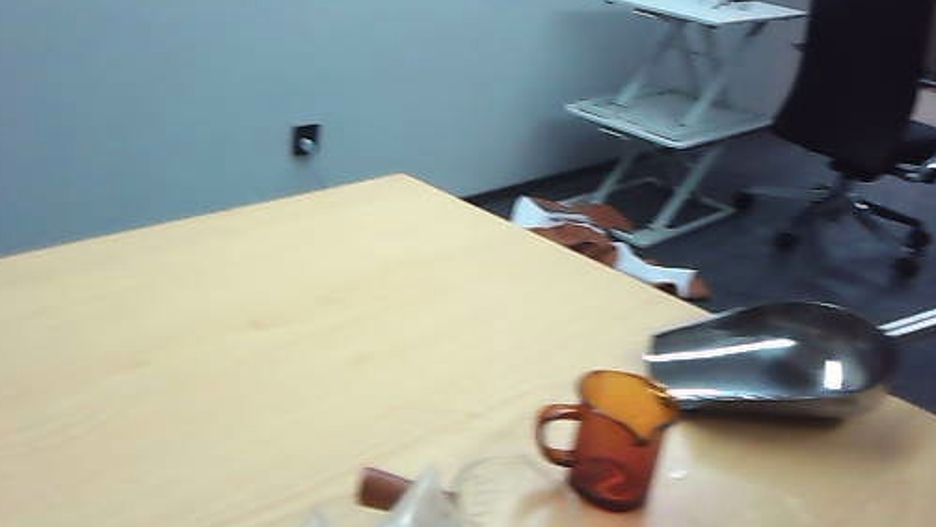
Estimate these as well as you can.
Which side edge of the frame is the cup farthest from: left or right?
left
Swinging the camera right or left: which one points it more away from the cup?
left
